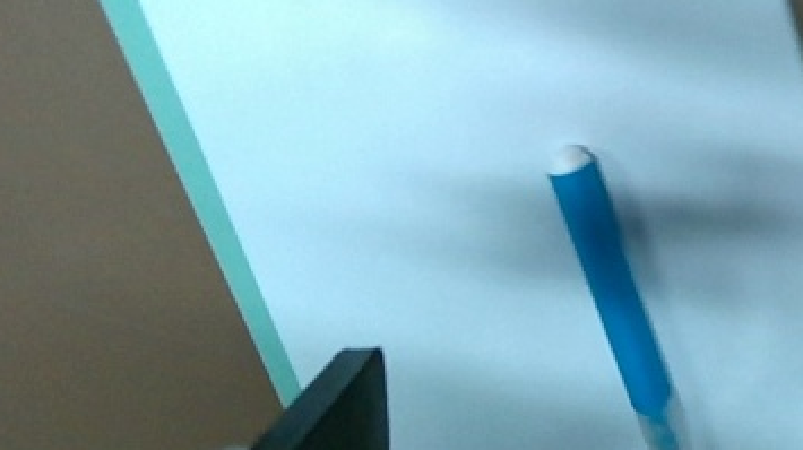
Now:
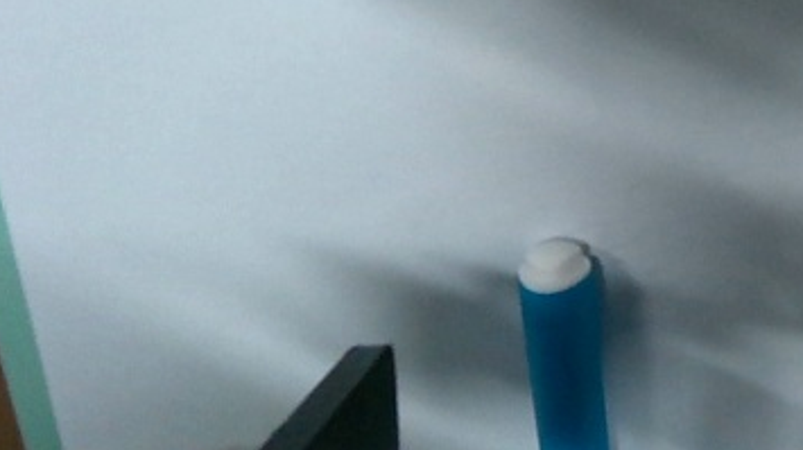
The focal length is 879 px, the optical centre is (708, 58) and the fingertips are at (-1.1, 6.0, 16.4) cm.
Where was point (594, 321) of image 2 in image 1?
[603, 192]
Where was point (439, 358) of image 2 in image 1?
[511, 238]
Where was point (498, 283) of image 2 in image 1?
[538, 181]
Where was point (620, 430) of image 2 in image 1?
[640, 271]
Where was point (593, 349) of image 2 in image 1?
[607, 212]
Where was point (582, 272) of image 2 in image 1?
[585, 161]
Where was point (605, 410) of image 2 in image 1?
[626, 261]
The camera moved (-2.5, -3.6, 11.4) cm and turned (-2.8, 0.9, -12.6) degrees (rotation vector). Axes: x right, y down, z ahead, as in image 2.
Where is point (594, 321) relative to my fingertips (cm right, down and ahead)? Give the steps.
In image 1: (603, 192)
Lens distortion: small
Without the rotation = (603, 192) rotated by (2.8, -0.9, 12.6) degrees = (568, 121)
Disparity in y = 121 - 321 = -200 px
Pixels from centre = 121 - 58 = 63 px
Depth = (focal length · move down - pixels from centre · move ahead) / disparity = (879 · (-3.6) - 63 · 11.4) / (-200) = (-3164.4 - 718.2) / (-200) = -3882.6 / (-200) = 19.4 cm
Right of the camera = (x - centre x) · depth / focal length = (594 - 708) · 19.4 / 879 = -2.5 cm
Down from the camera = (y - centre y) · depth / focal length = (321 - 58) · 19.4 / 879 = 5.8 cm
Offset = (right, down, depth) - fingertips = (-2.5, 5.8, 19.4) - (-1.1, 6.0, 16.4) = (-1.4, -0.2, 3.0) cm
Would closing now pinch that exact spot? no
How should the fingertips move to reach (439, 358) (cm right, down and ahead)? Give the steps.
In image 1: (511, 238)
Lens distortion: small
Without the rotation = (511, 238) rotated by (2.8, -0.9, 12.6) degrees = (468, 146)
Disparity in y = 146 - 358 = -212 px
Pixels from centre = 146 - 58 = 88 px
Depth = (focal length · move down - pixels from centre · move ahead) / disparity = (879 · (-3.6) - 88 · 11.4) / (-212) = (-3164.4 - 1003.2) / (-212) = -4167.6 / (-212) = 19.7 cm
Right of the camera = (x - centre x) · depth / focal length = (439 - 708) · 19.7 / 879 = -6.0 cm
Down from the camera = (y - centre y) · depth / focal length = (358 - 58) · 19.7 / 879 = 6.7 cm
Offset = (right, down, depth) - fingertips = (-6.0, 6.7, 19.7) - (-1.1, 6.0, 16.4) = (-4.9, 0.7, 3.3) cm
Would closing now pinch that exact spot? no
